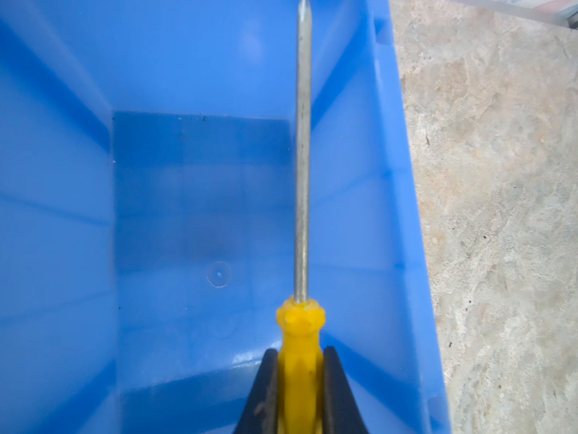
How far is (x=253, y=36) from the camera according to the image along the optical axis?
0.12 m

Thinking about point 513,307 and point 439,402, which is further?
point 513,307

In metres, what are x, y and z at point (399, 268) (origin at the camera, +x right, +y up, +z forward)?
(0.041, -0.018, 0.088)

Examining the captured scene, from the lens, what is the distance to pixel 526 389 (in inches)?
9.14

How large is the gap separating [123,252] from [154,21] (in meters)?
0.12

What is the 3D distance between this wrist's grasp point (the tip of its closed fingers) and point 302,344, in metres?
0.02

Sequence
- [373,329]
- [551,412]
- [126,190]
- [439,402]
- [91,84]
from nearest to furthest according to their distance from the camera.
[439,402] → [373,329] → [91,84] → [126,190] → [551,412]

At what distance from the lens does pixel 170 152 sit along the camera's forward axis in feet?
0.58

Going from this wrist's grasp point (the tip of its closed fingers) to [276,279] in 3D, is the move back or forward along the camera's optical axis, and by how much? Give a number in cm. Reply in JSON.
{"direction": "forward", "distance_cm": 9.0}

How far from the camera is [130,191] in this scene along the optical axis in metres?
0.17

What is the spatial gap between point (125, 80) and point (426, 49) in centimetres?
28.2

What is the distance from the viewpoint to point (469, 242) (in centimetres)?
23.7

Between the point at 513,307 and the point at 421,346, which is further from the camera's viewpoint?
the point at 513,307

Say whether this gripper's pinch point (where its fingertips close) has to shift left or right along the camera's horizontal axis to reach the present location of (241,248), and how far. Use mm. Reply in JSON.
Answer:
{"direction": "left", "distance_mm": 38}

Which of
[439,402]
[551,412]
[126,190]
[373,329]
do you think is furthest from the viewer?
[551,412]

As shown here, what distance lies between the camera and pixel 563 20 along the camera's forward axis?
359 mm

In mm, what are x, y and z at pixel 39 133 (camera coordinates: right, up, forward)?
(-104, 33, 106)

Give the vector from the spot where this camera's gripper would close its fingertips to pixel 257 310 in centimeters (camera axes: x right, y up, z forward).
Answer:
(-2.6, -1.1, 8.4)

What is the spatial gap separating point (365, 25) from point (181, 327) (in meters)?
0.19

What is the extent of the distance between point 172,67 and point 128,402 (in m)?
0.19

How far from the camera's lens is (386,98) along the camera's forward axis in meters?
0.09

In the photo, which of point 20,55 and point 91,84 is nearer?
point 20,55

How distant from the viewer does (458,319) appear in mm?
223

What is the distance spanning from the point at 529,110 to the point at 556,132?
0.05m

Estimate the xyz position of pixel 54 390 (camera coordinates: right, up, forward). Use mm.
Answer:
(-95, -66, 101)

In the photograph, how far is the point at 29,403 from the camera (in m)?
0.09

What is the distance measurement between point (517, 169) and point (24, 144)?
1.320 feet
